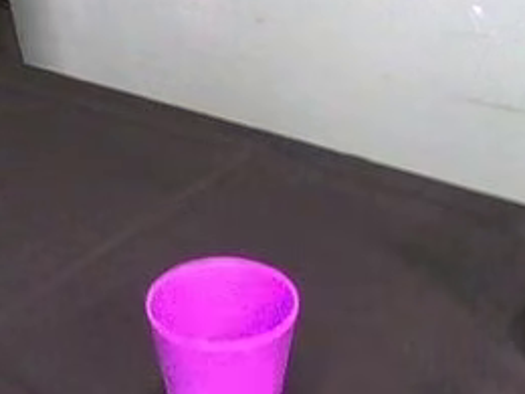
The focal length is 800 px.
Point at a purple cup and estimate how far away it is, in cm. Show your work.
Position in the image: (221, 312)
Endpoints: (150, 321), (290, 345)
Span in the image = √((290 − 150)² + (345 − 321)²) = 142 px
True span ≈ 6.2 cm
Distance = focal length × true span / span in the image = 800 × 6.2 / 142 = 34.9 cm
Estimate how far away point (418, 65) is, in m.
0.823
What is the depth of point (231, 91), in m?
1.015
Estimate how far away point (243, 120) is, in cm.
102.4
